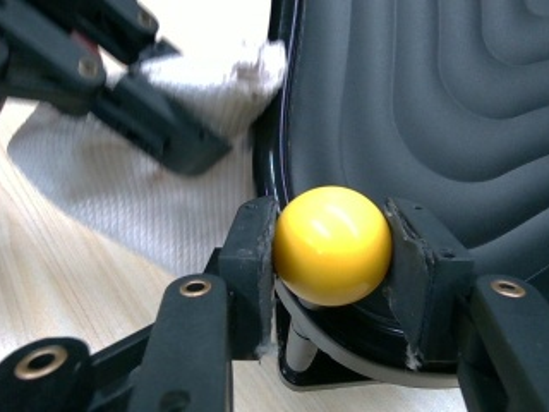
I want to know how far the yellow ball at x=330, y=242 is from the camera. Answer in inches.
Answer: 3 inches
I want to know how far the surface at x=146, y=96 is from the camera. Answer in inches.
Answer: 4 inches
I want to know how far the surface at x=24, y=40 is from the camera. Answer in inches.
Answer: 4 inches
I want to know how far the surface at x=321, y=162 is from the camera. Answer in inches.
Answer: 6 inches
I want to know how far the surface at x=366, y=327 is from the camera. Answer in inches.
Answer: 4 inches
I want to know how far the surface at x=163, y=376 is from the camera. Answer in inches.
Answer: 2 inches
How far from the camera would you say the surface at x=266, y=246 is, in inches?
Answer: 3 inches
